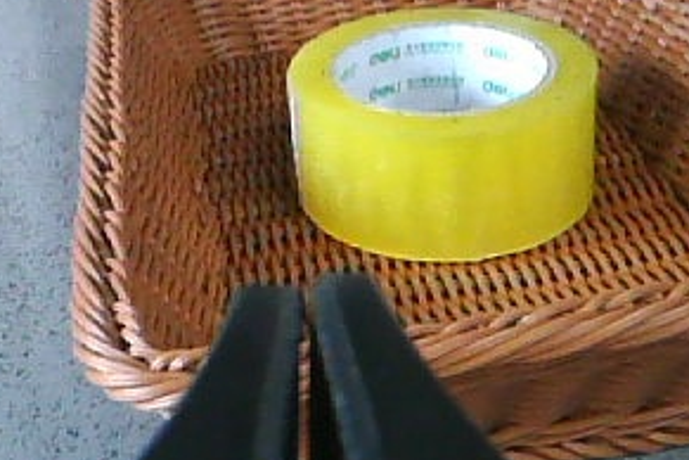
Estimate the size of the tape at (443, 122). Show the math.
Real size ≈ 10.4 cm
Edges: (292, 133), (593, 133)
Size in pixels = 593 - 292 = 301 px
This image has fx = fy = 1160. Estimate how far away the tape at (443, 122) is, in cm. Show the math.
Distance = focal length * real size / size in pixels = 1160 * 10.4 / 301 = 40.1 cm
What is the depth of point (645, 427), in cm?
31.7
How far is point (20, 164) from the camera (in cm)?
50.6
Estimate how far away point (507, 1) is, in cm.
57.8
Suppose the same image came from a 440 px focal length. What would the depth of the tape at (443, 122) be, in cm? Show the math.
Distance = focal length * real size / size in pixels = 440 * 10.4 / 301 = 15.2 cm
